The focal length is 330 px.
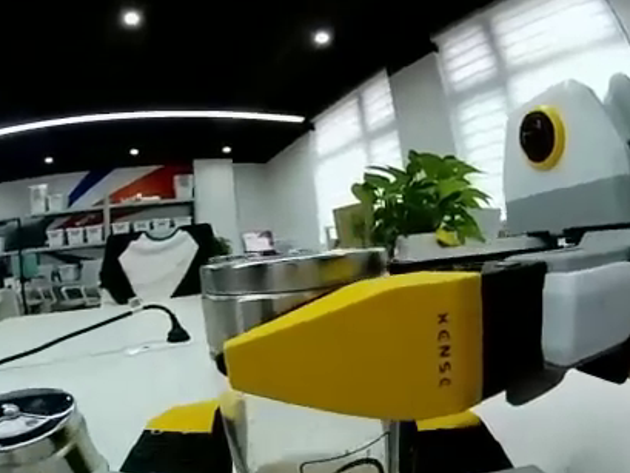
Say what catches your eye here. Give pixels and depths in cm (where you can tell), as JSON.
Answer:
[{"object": "white table", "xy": [616, 462]}, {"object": "black cable", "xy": [77, 332]}, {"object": "steel lid", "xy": [276, 276], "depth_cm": 6.4}]

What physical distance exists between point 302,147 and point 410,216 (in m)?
4.167

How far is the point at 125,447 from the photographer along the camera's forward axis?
0.160 metres

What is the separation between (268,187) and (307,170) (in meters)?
1.285

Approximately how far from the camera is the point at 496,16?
1.876 m

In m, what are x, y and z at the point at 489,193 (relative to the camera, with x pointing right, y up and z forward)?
(1.361, 0.357, 2.273)

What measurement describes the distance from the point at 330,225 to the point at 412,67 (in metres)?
2.287

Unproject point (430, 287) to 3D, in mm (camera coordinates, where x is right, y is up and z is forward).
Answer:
(18, -8, 49)

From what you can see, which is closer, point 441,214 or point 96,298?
point 441,214

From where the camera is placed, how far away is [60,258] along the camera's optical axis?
379.1cm

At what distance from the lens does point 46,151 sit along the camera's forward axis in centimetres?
368.0

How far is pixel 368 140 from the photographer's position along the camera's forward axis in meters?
3.491

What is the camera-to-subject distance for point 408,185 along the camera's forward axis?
0.838m

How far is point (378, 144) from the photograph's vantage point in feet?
10.995

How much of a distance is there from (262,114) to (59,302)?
3.741m

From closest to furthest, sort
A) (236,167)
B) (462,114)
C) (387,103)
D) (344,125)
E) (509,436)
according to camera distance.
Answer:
(509,436) < (462,114) < (387,103) < (344,125) < (236,167)

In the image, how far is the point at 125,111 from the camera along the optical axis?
3008mm

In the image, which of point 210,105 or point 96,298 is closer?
point 96,298
